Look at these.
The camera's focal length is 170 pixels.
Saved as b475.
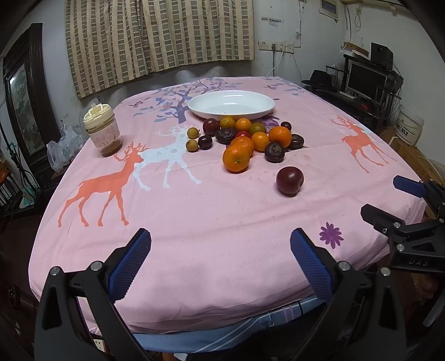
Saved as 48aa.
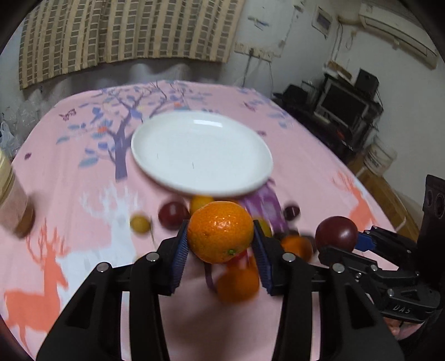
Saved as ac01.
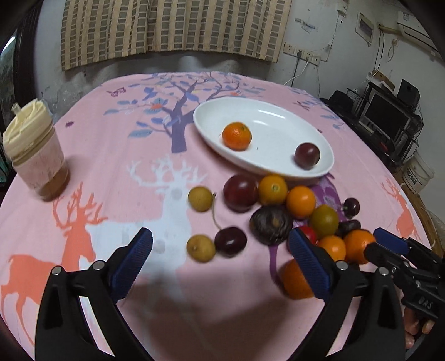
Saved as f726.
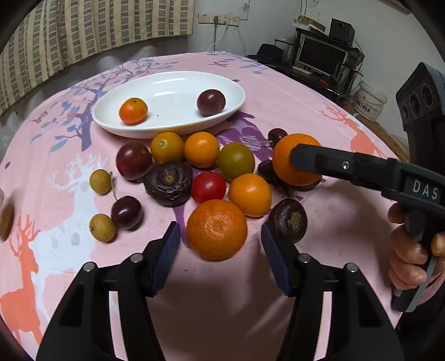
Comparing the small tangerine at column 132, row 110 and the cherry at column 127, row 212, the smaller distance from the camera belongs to the cherry.
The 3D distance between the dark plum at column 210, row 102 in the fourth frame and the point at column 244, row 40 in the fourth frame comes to 131.4 cm.
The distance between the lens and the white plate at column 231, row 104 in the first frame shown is 51.3 cm.
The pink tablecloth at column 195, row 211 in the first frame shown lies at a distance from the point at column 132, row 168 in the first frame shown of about 17.6 cm.
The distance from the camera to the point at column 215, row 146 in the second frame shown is 34.2 cm.
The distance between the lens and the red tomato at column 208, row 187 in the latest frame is 13.9 cm.
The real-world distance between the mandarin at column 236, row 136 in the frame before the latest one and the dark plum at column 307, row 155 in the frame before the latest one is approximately 10.8 cm.
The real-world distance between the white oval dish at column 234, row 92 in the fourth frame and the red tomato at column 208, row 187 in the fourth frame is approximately 21.9 cm.
